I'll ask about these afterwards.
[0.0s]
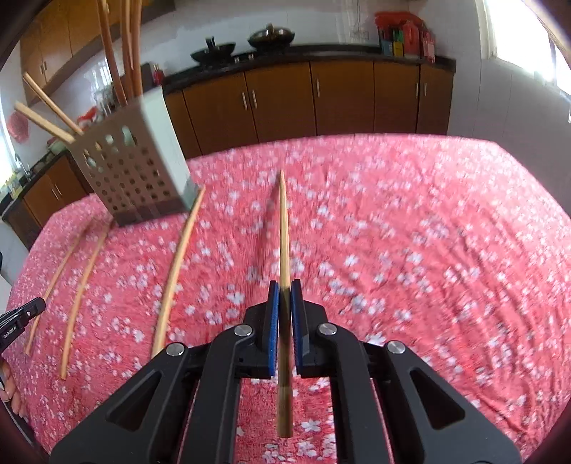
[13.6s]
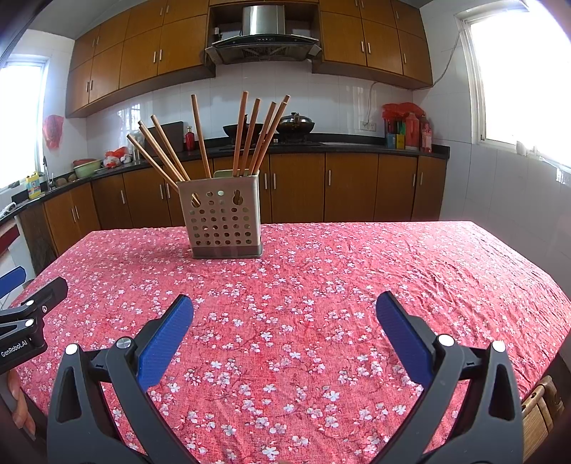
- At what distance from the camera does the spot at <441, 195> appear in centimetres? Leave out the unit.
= 162.8
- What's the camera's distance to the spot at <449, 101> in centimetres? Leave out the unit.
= 127.9
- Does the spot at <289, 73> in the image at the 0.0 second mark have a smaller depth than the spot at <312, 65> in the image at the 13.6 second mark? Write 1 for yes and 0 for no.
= 1
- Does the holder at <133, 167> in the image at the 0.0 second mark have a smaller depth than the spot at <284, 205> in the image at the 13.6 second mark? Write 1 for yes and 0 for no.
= 1
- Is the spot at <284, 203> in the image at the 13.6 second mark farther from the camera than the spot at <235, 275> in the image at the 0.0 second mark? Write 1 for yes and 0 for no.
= 1
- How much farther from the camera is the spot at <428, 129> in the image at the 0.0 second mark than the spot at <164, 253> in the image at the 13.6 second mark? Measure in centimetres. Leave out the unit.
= 93.6
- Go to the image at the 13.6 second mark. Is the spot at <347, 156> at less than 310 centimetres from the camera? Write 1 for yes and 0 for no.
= 1
